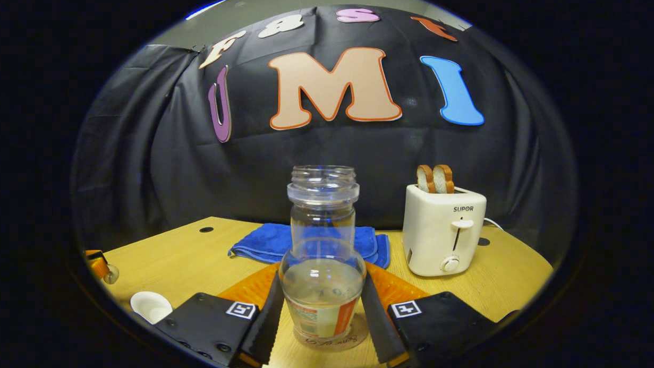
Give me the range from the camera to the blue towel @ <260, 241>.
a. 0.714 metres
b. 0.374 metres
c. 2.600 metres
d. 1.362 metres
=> b
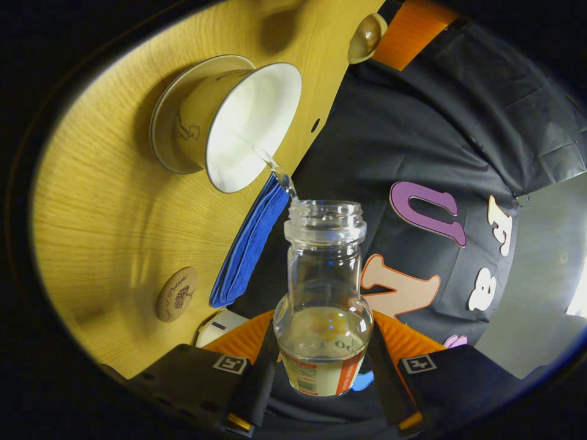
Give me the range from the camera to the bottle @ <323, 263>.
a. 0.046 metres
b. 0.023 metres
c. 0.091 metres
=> c
